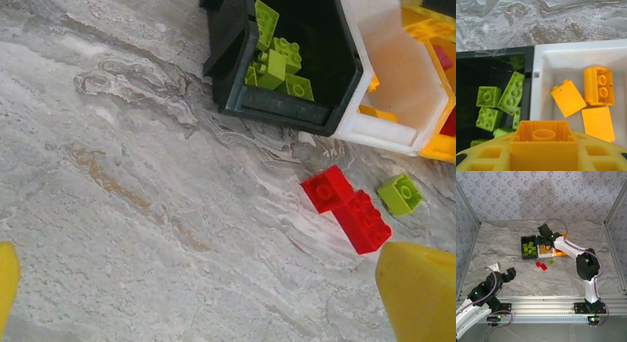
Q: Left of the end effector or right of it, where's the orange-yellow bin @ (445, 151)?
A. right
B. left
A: A
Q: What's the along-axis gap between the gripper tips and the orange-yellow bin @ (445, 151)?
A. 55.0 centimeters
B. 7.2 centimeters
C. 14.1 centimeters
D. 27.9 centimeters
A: D
